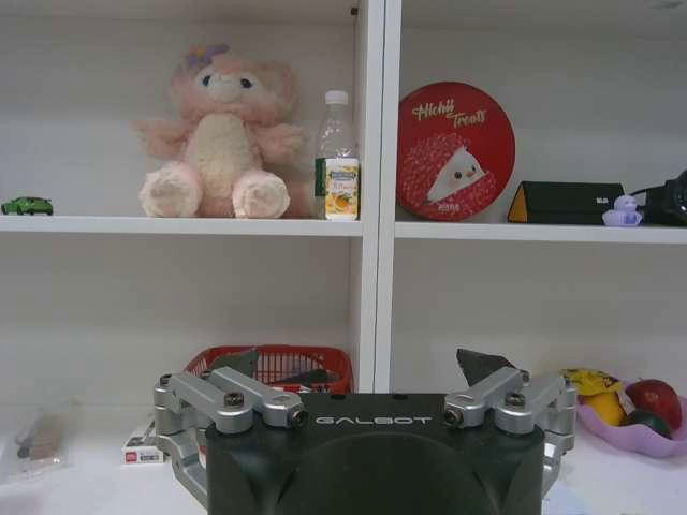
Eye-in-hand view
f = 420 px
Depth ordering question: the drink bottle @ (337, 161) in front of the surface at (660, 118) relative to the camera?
Yes
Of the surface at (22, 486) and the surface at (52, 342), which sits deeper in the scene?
Between the surface at (22, 486) and the surface at (52, 342), the greater distance from the camera belongs to the surface at (52, 342).
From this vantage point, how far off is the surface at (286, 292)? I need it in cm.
Relative to the camera, the surface at (286, 292) sits at a depth of 75.4cm.
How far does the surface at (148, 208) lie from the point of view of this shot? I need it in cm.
Measured from the camera, the surface at (148, 208) is 52.7cm away.
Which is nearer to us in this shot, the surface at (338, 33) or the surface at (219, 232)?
Depth-wise, of the surface at (338, 33) and the surface at (219, 232), the nearer is the surface at (219, 232).
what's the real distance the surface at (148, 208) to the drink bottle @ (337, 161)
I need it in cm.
The direct distance between the surface at (148, 208) and the drink bottle @ (337, 161) works out to 24.6cm.
